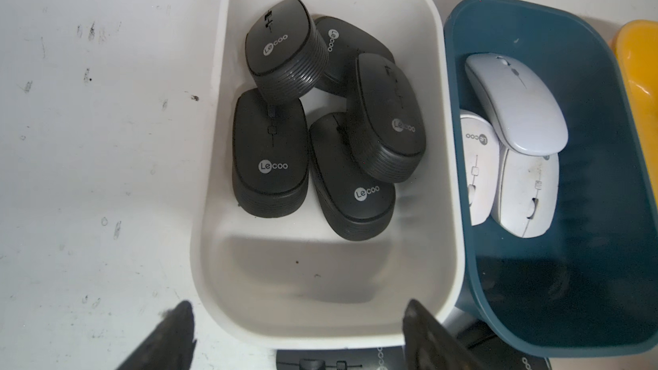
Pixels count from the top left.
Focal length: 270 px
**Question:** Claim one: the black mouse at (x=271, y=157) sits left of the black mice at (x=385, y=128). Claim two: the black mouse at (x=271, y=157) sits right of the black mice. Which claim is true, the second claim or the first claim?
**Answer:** the first claim

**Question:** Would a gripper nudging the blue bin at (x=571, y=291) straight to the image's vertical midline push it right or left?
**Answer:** left

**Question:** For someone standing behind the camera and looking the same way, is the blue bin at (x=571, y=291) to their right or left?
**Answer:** right

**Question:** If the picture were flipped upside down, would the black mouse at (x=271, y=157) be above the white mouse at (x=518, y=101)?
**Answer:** yes

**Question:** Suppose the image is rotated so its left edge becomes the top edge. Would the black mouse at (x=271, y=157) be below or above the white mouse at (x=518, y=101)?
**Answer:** above

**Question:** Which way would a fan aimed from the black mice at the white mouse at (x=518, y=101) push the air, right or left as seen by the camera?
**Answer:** right

